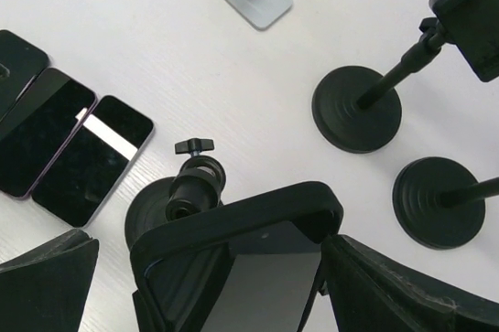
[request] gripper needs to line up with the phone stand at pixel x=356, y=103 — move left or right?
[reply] right
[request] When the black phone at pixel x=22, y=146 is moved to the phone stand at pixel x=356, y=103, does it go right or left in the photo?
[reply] right
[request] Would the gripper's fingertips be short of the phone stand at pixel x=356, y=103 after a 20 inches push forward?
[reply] No.
